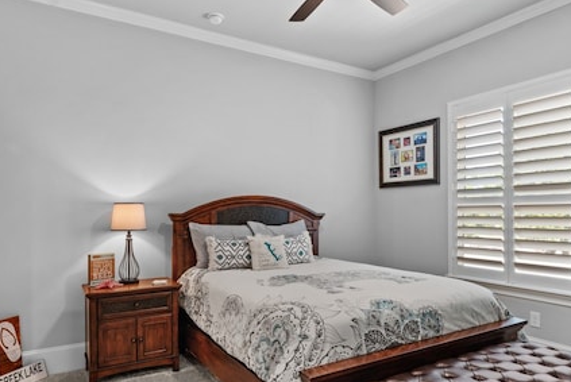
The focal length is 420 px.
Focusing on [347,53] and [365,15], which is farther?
[347,53]

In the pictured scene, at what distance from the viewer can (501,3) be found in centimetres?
350

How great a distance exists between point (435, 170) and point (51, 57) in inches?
144

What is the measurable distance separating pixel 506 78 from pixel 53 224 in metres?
4.00

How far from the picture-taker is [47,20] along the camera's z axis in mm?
3249

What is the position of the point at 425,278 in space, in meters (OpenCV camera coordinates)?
(0.97, 0.61, 2.94)

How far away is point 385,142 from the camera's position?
5047 mm

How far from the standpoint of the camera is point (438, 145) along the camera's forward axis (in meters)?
4.36

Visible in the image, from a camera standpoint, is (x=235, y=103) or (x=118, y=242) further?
(x=235, y=103)

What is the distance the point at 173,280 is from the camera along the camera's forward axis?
357 cm

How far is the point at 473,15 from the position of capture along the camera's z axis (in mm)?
3719

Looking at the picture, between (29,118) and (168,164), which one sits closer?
(29,118)

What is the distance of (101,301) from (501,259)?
329 cm

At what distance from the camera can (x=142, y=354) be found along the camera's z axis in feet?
9.96

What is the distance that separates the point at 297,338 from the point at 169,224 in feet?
6.84

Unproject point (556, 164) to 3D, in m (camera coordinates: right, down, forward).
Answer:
(2.13, -0.21, 3.36)

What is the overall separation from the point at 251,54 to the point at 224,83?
0.46 m

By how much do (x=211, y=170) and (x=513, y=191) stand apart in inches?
106

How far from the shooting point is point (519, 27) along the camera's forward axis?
3.68 metres

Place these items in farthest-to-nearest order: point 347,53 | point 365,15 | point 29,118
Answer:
1. point 347,53
2. point 365,15
3. point 29,118

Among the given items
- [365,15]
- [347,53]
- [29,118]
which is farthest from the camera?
[347,53]

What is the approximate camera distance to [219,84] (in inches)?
161

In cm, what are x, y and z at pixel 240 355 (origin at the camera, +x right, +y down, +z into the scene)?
(-26, 94, 237)
